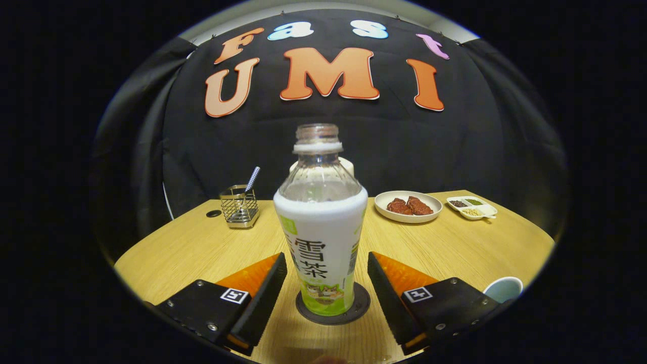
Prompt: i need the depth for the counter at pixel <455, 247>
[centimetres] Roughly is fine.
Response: Close to 23 cm.

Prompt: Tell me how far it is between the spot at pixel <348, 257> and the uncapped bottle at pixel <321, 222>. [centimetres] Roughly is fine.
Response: Just about 4 cm.

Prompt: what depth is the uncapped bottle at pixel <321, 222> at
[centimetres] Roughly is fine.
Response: Depth: 8 cm.

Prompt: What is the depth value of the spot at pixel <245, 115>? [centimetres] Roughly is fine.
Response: The spot at pixel <245, 115> sits about 49 cm away.

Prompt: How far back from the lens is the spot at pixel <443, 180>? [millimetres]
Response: 577 mm, roughly.

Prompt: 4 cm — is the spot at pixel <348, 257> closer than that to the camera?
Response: No.

